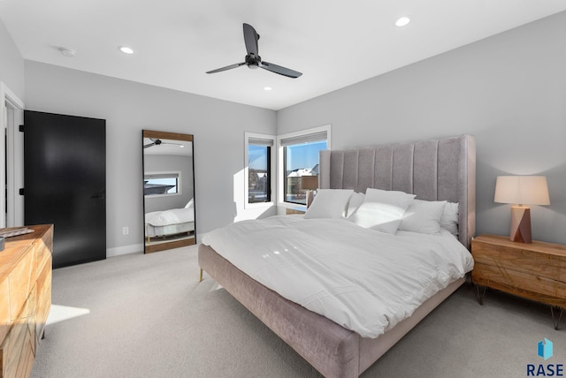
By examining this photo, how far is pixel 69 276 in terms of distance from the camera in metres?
3.07

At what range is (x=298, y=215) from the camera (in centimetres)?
361

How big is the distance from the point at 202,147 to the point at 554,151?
460 cm

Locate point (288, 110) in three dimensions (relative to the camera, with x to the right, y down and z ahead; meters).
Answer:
(0.12, -1.64, 5.26)

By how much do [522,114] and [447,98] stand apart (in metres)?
0.73

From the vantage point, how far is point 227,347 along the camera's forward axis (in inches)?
72.4

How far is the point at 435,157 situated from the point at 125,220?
4.40m

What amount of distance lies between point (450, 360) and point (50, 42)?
474cm

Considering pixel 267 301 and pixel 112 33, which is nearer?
pixel 267 301

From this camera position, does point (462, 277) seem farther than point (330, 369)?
Yes

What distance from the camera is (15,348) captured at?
1127 mm

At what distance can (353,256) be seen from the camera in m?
1.82

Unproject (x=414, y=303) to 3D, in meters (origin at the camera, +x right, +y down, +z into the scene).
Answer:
(0.81, 0.70, 1.54)

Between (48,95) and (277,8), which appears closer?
(277,8)

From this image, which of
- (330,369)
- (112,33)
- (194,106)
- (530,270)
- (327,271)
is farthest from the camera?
(194,106)

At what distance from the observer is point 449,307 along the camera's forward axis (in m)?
2.38

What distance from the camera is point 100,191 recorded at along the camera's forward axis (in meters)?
3.61

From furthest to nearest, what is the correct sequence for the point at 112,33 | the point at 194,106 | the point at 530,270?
1. the point at 194,106
2. the point at 112,33
3. the point at 530,270

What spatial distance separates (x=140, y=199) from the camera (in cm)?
404

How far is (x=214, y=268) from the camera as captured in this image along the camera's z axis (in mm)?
2512

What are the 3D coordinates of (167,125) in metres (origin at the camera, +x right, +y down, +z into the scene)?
(-1.94, -1.07, 4.24)

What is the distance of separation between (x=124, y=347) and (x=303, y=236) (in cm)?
158

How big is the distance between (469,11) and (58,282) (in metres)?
5.07
